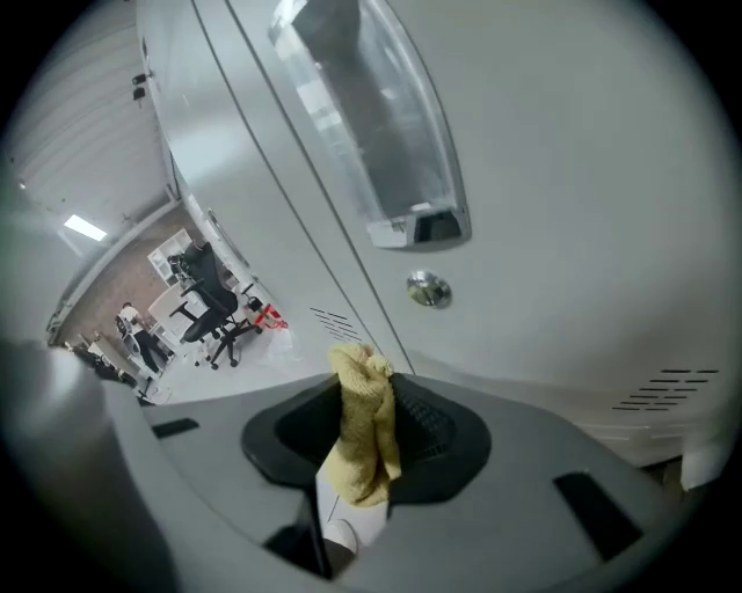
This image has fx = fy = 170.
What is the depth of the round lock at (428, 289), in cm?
8.7
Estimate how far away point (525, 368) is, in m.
0.08
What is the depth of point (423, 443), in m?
0.07
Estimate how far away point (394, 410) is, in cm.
9.2
